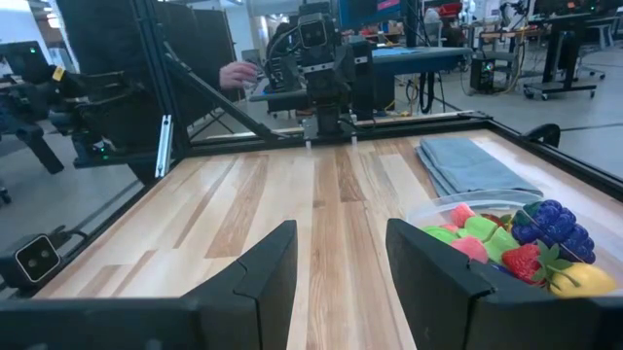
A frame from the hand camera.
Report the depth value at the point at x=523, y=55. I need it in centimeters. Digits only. 458.6
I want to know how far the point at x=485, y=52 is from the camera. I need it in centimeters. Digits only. 476.2
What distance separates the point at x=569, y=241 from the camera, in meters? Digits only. 0.254
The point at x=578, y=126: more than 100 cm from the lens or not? Yes
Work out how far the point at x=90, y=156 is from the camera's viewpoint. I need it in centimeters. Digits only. 77.7
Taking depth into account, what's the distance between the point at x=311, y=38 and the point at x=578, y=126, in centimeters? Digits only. 375.4
